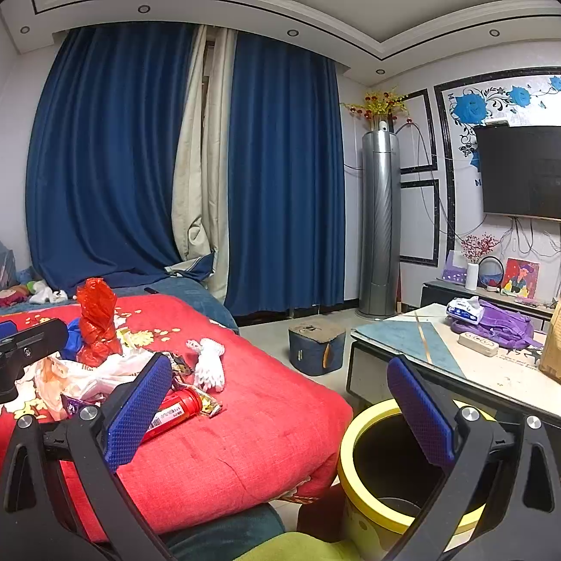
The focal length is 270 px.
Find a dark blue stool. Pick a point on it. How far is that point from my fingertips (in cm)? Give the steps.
Where the fingertips would meet: at (282, 356), depth ≈ 12.9 cm
Dark blue stool: at (317, 350), depth ≈ 136.6 cm
Ahead = object depth − fingertip depth = 136.6 − 12.9 = 123.7 cm
Right of the fingertips ≈ 19.7 cm
Down from the fingertips ≈ 31.6 cm
Distance = √(ahead² + right² + down²) = √(123.7² + 19.7² + 31.6²) = 129.2 cm
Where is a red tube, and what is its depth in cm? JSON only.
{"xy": [174, 409], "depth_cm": 23.7}
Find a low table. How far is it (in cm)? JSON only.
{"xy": [476, 370], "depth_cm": 57.0}
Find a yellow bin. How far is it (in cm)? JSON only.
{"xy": [373, 483], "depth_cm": 38.5}
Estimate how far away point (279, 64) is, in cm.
178.9
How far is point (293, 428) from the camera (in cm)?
25.9
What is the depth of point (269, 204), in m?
2.03
